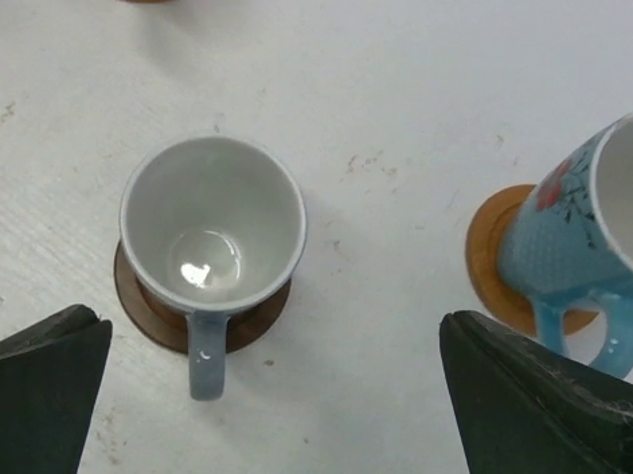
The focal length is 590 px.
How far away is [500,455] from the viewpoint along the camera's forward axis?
11.4cm

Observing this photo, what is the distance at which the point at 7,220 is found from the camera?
0.934ft

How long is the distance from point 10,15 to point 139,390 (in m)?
0.219

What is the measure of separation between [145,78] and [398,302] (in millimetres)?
188

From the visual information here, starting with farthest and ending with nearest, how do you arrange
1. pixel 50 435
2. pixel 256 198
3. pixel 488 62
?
pixel 488 62, pixel 256 198, pixel 50 435

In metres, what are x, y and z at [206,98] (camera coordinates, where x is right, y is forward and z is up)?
(-0.063, 0.329, 0.078)

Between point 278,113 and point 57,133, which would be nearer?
point 57,133

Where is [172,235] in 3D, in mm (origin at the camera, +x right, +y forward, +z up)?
(-70, 281, 1)

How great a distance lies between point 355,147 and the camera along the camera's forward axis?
34.2 centimetres

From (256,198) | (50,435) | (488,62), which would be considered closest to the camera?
(50,435)

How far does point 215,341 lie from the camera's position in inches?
8.65

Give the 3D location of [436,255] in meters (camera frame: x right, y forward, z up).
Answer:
(0.067, 0.334, -0.011)

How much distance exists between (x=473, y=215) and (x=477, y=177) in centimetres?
2.5

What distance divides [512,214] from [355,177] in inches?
3.69

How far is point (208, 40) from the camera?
0.340 metres

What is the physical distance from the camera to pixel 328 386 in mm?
299

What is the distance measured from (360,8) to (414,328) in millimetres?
202

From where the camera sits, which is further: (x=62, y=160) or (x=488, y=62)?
(x=488, y=62)

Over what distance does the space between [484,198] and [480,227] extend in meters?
0.023

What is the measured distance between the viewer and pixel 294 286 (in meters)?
0.310

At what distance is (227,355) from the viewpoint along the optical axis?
11.46 inches

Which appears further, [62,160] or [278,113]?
[278,113]

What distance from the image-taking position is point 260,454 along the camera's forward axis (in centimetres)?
28.1
